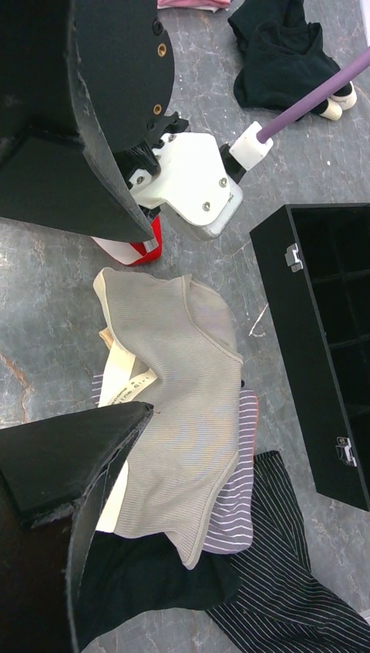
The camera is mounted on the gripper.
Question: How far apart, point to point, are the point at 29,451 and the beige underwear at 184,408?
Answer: ~8.4 in

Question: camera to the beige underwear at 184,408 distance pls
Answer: ~11.7 in

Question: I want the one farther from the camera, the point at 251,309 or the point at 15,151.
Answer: the point at 251,309

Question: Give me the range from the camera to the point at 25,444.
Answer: ~3.8 in

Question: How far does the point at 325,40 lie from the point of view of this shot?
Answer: ~23.9 in

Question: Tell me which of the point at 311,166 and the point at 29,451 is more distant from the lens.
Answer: the point at 311,166

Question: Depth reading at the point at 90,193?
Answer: ~3.7 in

